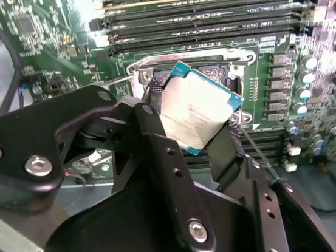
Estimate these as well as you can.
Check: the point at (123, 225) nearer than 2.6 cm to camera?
nope
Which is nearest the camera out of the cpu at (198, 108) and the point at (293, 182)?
the cpu at (198, 108)
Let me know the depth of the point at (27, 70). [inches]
about 8.0 in
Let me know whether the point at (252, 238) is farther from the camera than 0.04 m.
yep
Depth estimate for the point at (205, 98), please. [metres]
about 0.140 m
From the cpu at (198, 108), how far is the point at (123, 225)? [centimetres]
about 9.4 cm
